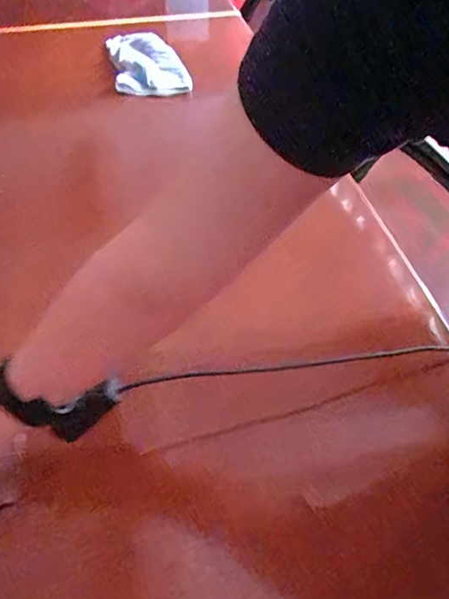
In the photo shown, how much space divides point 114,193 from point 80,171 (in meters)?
0.082

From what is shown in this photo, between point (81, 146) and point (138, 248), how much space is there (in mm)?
239

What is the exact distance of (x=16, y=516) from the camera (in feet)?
1.483

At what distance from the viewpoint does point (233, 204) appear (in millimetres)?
1161

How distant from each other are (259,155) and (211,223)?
0.649 feet

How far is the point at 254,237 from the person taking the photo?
1.172 metres

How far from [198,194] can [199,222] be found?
2.39 inches

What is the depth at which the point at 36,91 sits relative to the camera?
3.959 feet

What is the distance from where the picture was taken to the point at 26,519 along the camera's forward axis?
0.453m

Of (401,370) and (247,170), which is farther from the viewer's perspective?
(247,170)

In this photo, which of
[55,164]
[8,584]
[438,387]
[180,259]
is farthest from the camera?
[180,259]

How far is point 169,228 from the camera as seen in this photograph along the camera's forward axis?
1098mm

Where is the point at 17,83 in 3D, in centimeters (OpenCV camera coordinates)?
(-50.7, -53.0, 119.6)

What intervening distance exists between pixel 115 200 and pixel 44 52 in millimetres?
515

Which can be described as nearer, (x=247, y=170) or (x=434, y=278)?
(x=434, y=278)

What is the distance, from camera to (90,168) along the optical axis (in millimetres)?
1030

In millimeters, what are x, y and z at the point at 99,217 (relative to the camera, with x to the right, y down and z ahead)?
(-262, -172, 1032)

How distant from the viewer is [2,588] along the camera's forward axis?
0.420 metres

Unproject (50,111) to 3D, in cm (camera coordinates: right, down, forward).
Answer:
(-44.1, -47.5, 123.8)

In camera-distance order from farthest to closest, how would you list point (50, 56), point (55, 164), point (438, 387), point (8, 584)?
point (50, 56) > point (55, 164) > point (438, 387) > point (8, 584)

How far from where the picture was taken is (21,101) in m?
1.215

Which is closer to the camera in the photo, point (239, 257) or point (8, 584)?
point (8, 584)

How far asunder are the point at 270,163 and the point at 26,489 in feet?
3.006
